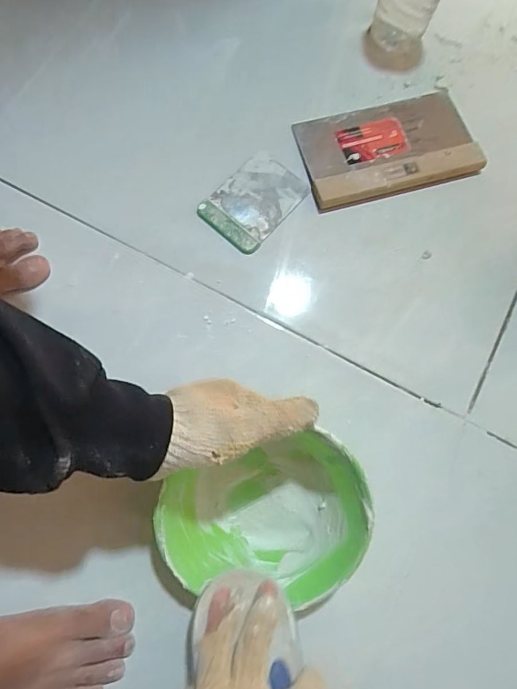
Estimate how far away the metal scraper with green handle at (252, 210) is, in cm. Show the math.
Opposite edges: (284, 165), (220, 235)
Real size: about 10.6 cm
Apparent size = sqrt((284 - 220)^2 + (235 - 165)^2) = 95 px
Focal length: about 430 px
Depth = focal length * real size / apparent size = 430 * 10.6 / 95 = 48.0 cm
